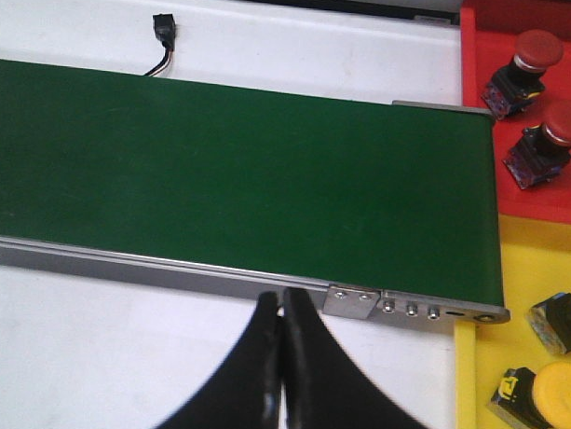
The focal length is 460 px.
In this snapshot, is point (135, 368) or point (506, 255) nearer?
point (135, 368)

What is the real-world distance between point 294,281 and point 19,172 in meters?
0.21

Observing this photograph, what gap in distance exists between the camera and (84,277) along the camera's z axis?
0.37 m

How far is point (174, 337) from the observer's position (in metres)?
0.35

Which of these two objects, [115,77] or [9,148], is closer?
[9,148]

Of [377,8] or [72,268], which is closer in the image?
[72,268]

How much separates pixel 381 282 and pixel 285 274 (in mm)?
61

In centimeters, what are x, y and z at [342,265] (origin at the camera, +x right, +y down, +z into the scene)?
(3.7, 3.3, 30.1)

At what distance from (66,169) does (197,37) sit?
223 millimetres

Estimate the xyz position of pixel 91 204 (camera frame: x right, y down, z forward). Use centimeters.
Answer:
(-13.4, -0.7, 31.7)

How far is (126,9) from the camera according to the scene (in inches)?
19.44

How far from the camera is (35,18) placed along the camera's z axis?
0.49 metres

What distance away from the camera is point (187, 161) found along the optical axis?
0.33 metres

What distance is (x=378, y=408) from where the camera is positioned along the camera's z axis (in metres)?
0.07

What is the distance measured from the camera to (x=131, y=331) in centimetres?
35.0

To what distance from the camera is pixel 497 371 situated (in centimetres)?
33.8

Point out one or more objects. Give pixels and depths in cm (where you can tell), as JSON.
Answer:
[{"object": "small black cable plug", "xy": [162, 26]}, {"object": "yellow button", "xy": [560, 398], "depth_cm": 26.0}, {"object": "yellow tray", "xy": [508, 269]}, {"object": "red tray", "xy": [546, 199], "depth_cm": 39.4}]

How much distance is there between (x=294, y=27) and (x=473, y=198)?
27.7 centimetres
